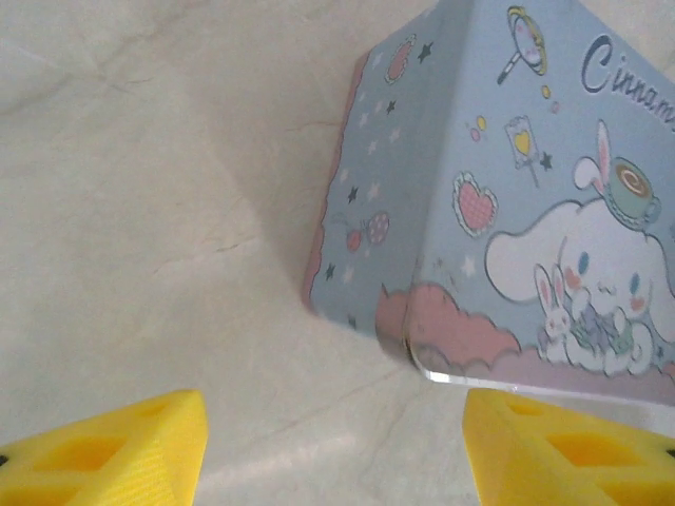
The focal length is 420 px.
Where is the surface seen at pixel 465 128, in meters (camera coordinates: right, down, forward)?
(0.037, -0.035, 0.115)

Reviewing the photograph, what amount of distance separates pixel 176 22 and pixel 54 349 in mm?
122

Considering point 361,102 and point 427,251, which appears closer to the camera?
point 427,251

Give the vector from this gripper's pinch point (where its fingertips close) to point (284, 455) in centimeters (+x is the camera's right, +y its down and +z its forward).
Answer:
(-2.1, 5.1, 8.3)

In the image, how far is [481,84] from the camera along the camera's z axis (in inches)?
4.61

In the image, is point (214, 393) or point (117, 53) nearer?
point (117, 53)

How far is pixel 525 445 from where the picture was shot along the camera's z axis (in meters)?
0.07

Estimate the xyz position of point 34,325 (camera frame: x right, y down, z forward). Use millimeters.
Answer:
(-97, 23, 133)

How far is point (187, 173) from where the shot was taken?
153mm

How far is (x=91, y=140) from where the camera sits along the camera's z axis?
13.9 centimetres

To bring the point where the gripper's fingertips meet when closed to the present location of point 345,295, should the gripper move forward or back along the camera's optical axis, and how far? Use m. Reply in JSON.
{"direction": "forward", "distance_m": 0.048}

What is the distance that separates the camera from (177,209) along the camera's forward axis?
0.499 ft

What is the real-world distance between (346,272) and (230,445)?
3.40 inches

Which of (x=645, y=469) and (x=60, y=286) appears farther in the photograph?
(x=60, y=286)

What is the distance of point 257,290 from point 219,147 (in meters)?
0.06

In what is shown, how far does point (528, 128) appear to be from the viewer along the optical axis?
0.418ft

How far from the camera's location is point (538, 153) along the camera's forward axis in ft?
0.43

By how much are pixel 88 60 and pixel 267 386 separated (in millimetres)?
136

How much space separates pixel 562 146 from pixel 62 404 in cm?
18.8

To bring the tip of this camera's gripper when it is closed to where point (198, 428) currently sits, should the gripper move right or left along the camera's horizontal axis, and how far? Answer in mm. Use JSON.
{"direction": "left", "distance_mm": 30}

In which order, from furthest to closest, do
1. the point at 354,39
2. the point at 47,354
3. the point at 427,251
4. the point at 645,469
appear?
1. the point at 354,39
2. the point at 47,354
3. the point at 427,251
4. the point at 645,469

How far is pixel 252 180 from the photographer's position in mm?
165

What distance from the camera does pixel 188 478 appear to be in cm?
8.4

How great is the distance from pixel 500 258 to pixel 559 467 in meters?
0.07

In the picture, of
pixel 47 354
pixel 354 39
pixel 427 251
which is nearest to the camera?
pixel 427 251

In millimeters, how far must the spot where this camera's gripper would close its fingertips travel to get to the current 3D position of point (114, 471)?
46

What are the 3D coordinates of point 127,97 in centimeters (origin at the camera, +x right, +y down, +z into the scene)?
(-7.1, -5.5, 14.3)
